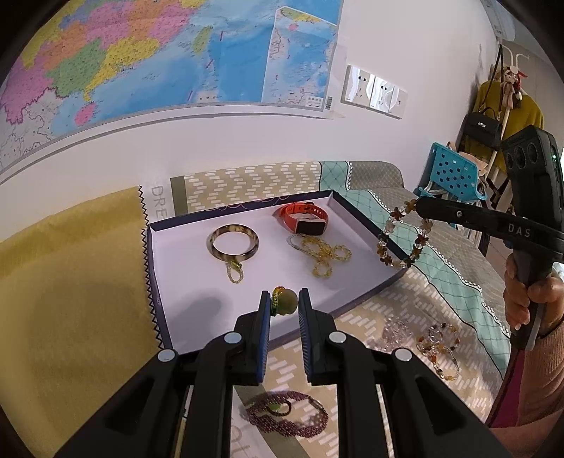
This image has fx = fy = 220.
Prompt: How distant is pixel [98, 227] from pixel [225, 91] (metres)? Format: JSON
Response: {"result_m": 0.283}

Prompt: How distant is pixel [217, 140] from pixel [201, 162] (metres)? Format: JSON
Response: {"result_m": 0.044}

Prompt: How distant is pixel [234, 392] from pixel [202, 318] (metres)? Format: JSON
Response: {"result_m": 0.077}

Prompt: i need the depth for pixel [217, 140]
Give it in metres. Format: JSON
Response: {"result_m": 0.307}

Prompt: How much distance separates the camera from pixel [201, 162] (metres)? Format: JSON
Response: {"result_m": 0.315}

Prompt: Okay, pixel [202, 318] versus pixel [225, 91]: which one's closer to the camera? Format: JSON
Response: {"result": "pixel [202, 318]"}

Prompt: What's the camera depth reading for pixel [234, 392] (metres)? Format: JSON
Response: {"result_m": 0.145}

